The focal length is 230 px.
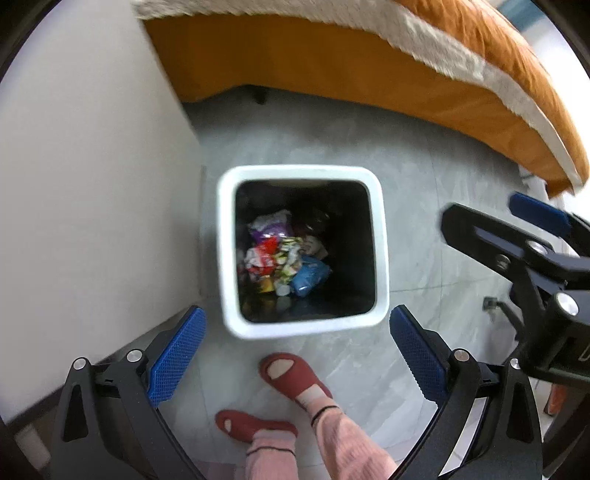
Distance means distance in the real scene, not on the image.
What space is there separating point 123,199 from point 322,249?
15.68 inches

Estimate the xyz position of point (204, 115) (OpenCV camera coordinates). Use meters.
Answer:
(-0.264, -0.396, 0.549)

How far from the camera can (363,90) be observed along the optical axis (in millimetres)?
429

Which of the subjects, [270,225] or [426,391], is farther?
[270,225]

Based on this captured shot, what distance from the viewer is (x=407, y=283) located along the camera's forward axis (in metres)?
0.602

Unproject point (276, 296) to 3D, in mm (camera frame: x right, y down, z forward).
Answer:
(-40, 103, 491)

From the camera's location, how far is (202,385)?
1.693 feet

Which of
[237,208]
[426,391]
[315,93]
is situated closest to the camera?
[426,391]

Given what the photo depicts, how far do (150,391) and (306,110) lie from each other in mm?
709

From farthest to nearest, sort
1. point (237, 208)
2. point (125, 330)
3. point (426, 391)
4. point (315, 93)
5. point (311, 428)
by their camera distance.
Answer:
1. point (311, 428)
2. point (315, 93)
3. point (237, 208)
4. point (125, 330)
5. point (426, 391)

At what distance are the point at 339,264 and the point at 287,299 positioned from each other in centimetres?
12.7

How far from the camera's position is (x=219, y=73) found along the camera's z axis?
0.362 m

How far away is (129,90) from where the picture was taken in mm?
139

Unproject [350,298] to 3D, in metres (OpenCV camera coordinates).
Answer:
(0.094, 0.081, 0.363)

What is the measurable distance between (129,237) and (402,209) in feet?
2.135

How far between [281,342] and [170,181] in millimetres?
451

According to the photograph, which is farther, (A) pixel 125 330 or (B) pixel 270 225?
(B) pixel 270 225

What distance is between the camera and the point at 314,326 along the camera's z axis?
0.269 metres

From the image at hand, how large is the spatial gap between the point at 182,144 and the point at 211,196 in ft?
0.746

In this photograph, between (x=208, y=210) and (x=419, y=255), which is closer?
(x=208, y=210)

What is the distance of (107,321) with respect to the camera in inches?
5.63

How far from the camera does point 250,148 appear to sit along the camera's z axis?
1.843 feet

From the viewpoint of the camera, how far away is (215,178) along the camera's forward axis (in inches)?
21.52
